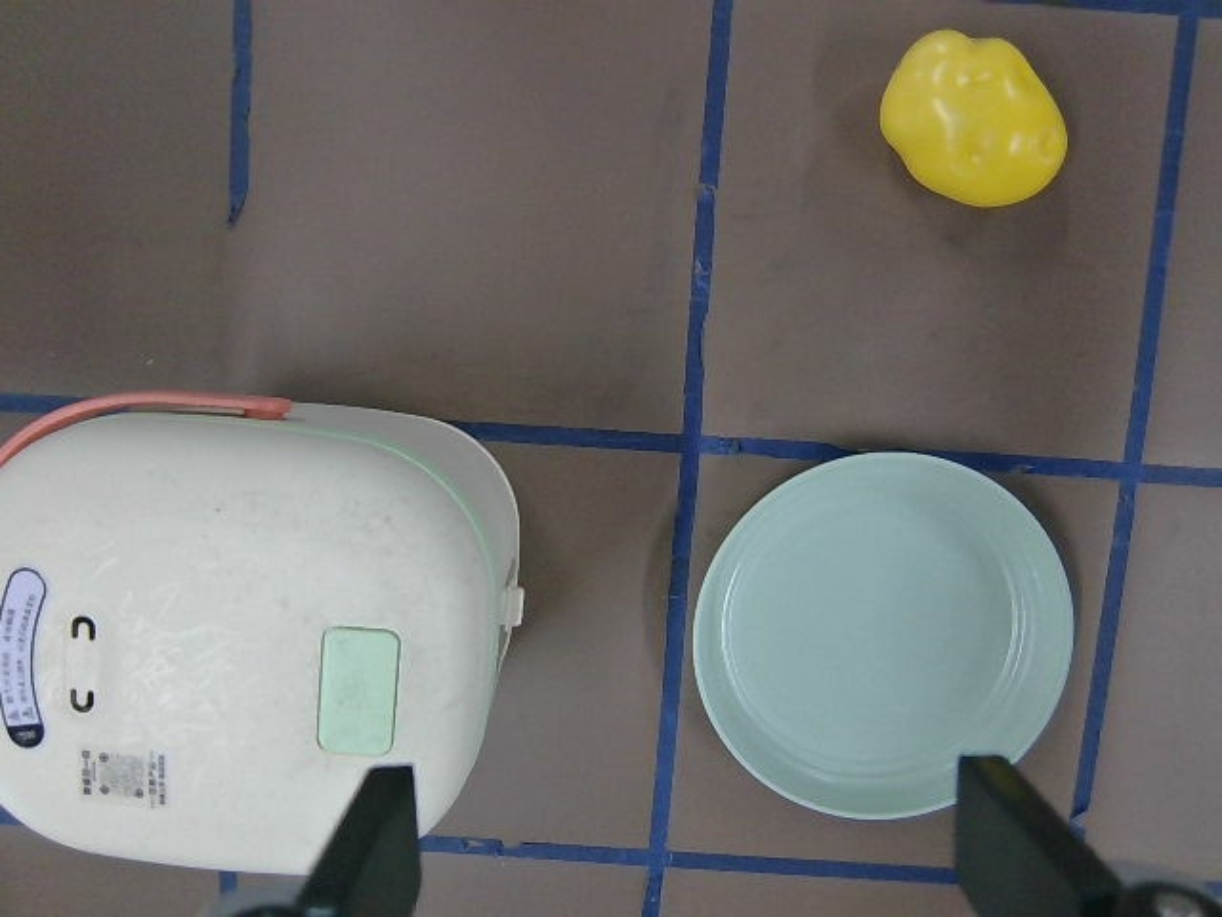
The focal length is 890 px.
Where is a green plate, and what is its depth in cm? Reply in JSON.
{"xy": [884, 610], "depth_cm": 48.7}
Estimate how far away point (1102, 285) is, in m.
0.470
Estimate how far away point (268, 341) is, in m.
0.477
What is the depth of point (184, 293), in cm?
47.4
